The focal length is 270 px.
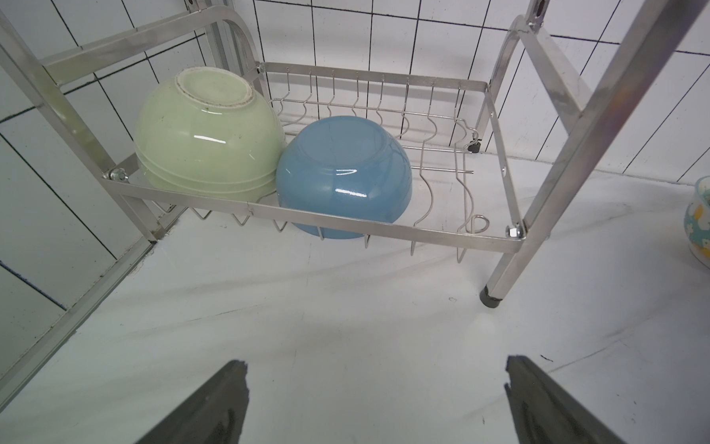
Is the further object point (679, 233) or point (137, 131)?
point (679, 233)

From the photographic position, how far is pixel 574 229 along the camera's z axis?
0.858ft

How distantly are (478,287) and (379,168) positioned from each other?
124 mm

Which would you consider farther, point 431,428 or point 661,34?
point 431,428

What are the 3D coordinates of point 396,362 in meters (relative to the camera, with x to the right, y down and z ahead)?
(0.028, 0.088, 0.179)

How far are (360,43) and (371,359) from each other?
322 mm

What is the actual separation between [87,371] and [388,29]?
1.243ft

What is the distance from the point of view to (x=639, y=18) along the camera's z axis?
0.09 meters

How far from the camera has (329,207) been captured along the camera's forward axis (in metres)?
0.17

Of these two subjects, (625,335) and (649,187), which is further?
(649,187)

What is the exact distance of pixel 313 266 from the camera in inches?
8.88

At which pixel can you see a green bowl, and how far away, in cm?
(208, 143), 17.7 cm

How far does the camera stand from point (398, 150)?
20.6cm

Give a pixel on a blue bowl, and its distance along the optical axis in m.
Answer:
(345,171), 0.176 m

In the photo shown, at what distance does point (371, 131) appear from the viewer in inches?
7.99

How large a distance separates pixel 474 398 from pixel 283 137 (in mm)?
224

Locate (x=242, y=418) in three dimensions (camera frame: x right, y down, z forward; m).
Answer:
(-0.037, 0.062, 0.092)

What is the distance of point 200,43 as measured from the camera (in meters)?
0.32

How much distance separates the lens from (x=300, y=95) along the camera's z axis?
1.170ft
